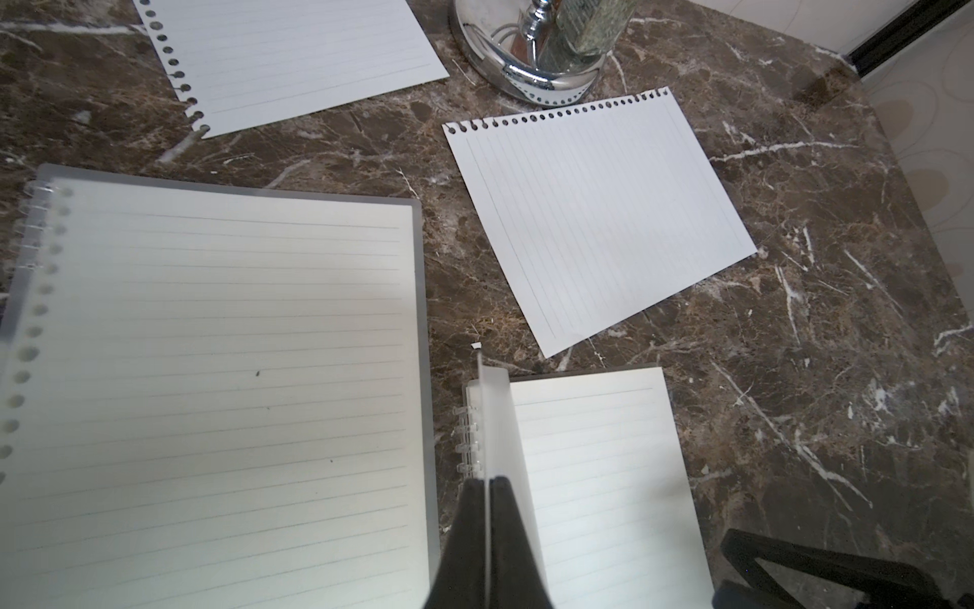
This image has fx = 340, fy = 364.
Aligning the claw with the lined notebook at <265, 60> in the end effector's frame takes 14.7 cm to the left and 12.1 cm up.
To be level with the lined page at <603, 458>, the gripper must still advance 9.0 cm.
The depth of the lined notebook at <265, 60> is 23.1 cm.
